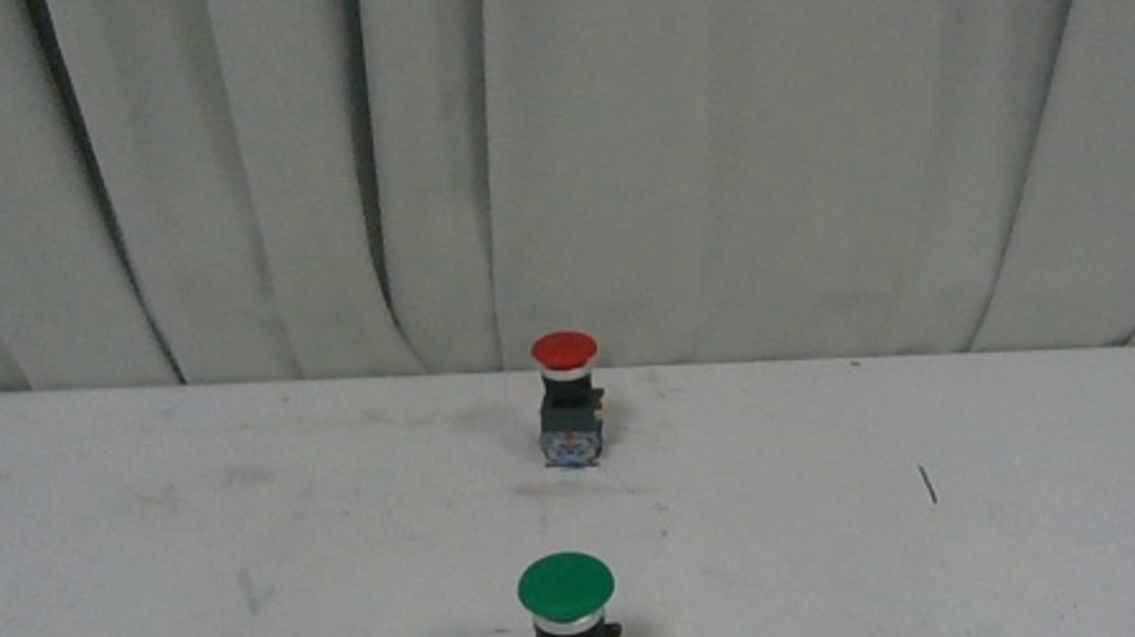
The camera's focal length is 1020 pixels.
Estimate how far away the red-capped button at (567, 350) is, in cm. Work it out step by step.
Actual span ≈ 3.5 cm
Edge pixels: (534, 355), (595, 346)
Apparent span = √((595 - 534)² + (355 - 346)²) = 62 px
Depth = focal length · actual span / apparent span = 1020 · 3.5 / 62 = 57.6 cm
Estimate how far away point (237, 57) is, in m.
0.560
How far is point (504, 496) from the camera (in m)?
0.583
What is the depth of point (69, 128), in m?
0.595
